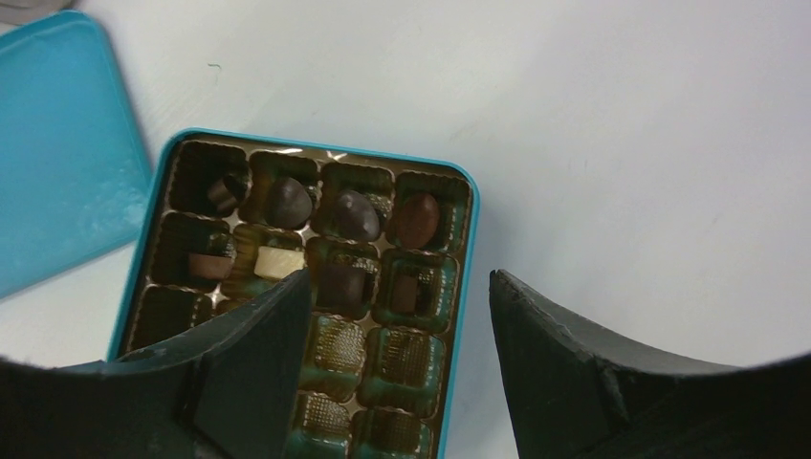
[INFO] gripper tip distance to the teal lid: 28.5 cm
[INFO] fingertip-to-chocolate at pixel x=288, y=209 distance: 12.2 cm
